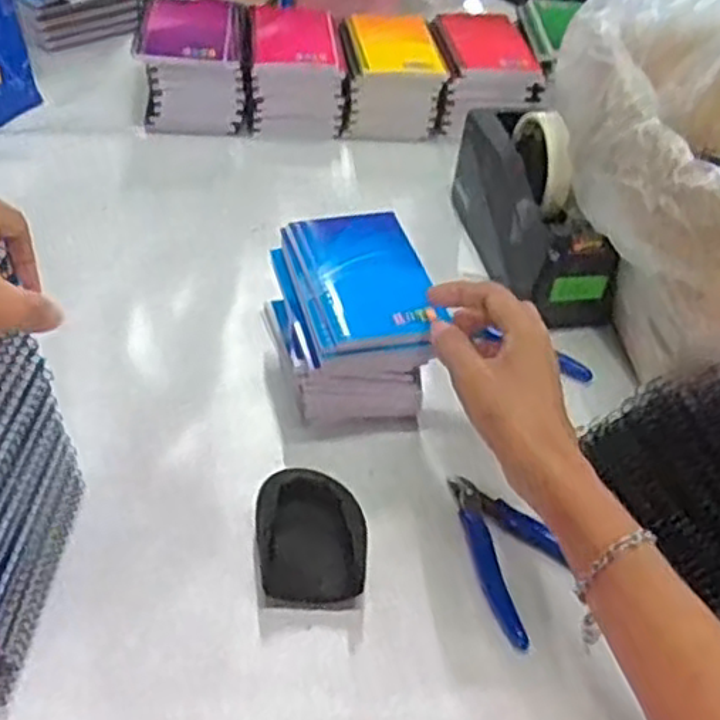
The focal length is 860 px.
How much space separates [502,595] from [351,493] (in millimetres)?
110

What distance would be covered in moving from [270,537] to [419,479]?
4.42 inches

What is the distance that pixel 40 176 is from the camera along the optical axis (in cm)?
76.3

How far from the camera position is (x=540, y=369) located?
0.464 m

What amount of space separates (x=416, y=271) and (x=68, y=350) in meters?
0.260

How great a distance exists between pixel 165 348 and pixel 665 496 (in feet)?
1.188

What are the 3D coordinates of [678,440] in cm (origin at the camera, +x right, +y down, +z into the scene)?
(20.1, 5.1, 54.8)

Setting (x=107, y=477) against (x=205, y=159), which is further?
(x=205, y=159)

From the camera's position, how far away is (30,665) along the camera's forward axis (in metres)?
0.446

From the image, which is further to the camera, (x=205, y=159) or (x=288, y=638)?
(x=205, y=159)

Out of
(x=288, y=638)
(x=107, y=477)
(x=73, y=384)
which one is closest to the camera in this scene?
(x=288, y=638)

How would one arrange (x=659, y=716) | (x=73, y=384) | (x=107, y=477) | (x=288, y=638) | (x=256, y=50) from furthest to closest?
(x=256, y=50)
(x=73, y=384)
(x=107, y=477)
(x=288, y=638)
(x=659, y=716)

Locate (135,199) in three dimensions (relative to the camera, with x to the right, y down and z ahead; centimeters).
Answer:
(-20.1, -14.3, 77.2)

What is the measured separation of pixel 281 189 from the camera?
0.799 metres

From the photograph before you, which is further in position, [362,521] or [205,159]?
[205,159]

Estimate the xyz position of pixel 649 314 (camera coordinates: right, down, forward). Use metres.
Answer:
(0.202, -0.031, 0.610)

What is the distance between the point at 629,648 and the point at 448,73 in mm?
570

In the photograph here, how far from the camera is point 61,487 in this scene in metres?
0.499

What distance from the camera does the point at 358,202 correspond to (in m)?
0.792

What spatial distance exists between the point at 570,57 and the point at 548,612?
1.357 feet

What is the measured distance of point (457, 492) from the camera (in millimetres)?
561

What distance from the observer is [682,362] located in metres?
0.606

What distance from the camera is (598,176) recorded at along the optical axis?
613mm
